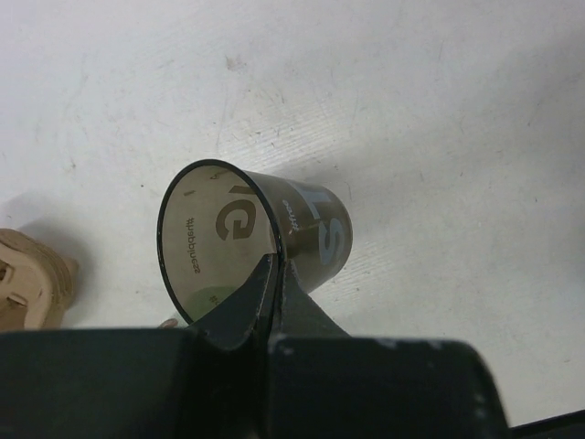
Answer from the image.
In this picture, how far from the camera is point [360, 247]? 35.1 cm
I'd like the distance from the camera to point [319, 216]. 18.4 cm
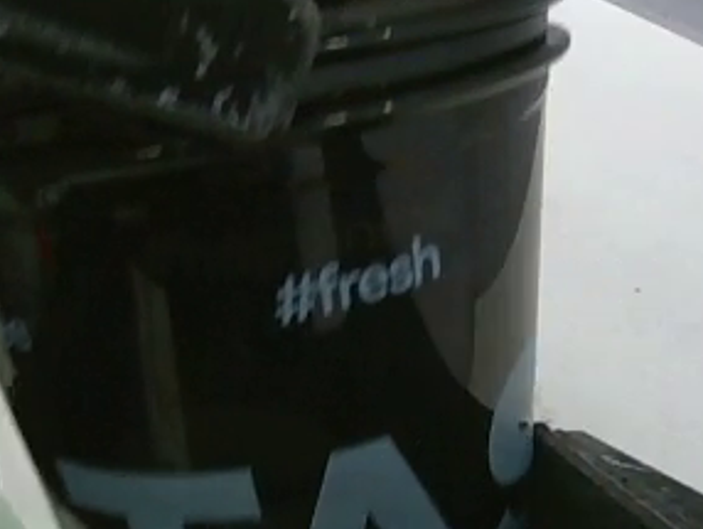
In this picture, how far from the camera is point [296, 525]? 11.4 cm
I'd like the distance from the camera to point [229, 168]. 9.3 cm
